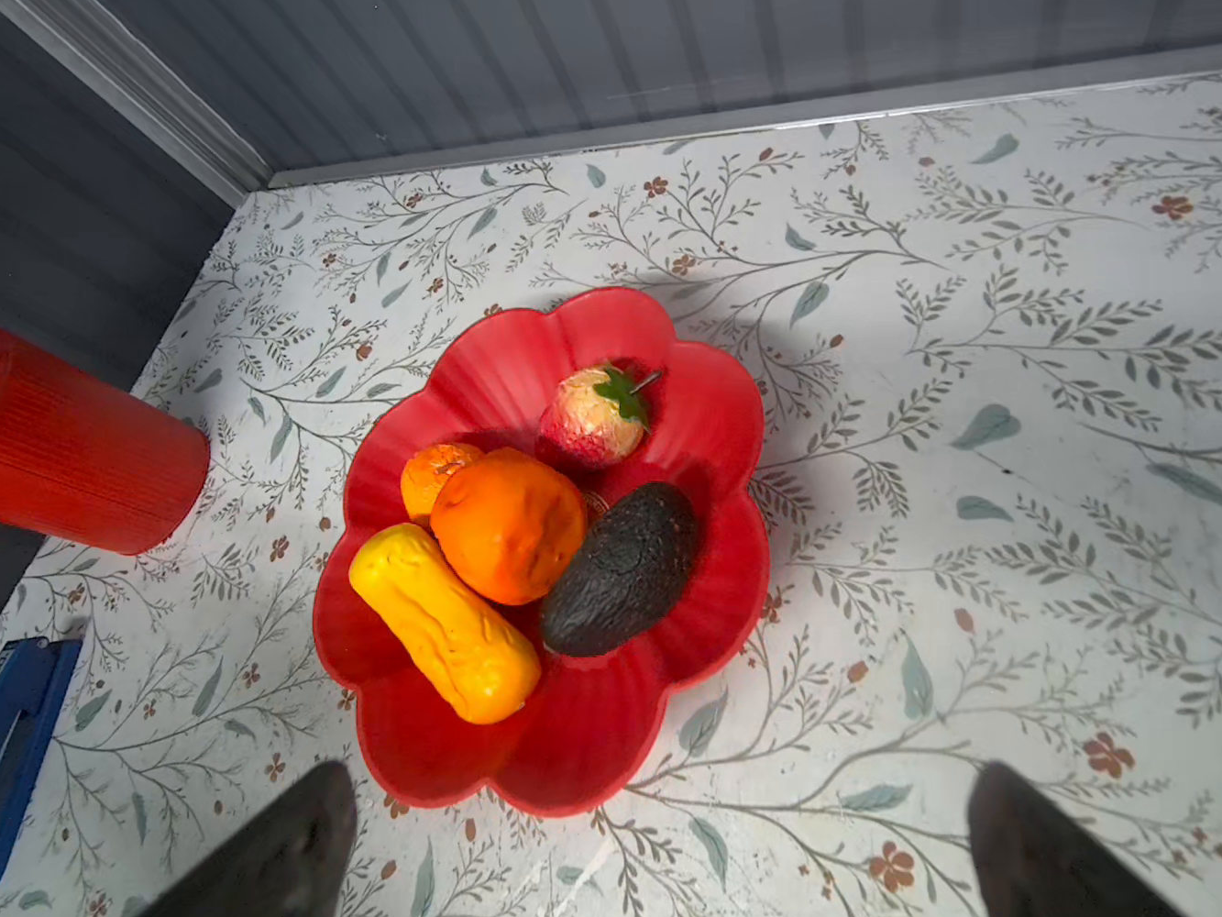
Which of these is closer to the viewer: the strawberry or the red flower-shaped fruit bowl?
the strawberry
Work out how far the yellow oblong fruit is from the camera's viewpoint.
about 11.7 inches
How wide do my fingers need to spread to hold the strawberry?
about 2.0 inches
